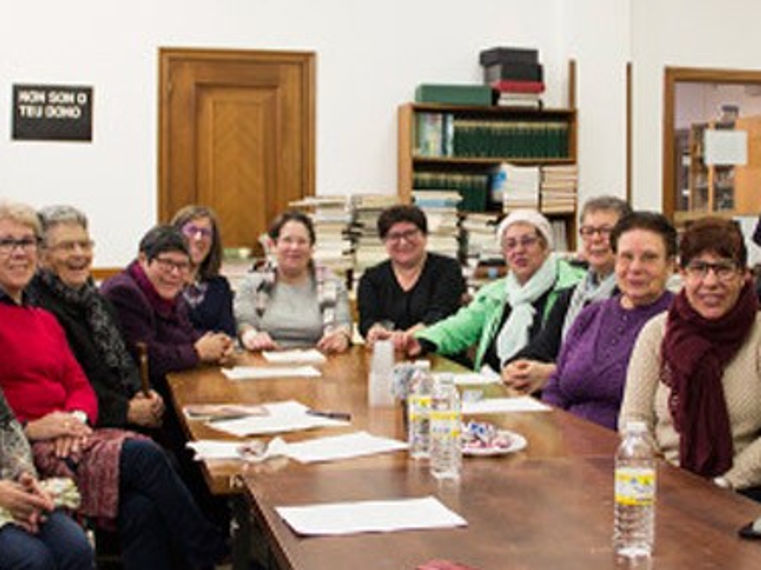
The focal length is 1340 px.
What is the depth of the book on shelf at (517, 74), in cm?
786.7
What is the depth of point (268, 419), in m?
3.600
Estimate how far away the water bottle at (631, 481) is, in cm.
220.9
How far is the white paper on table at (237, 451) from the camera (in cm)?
314.6
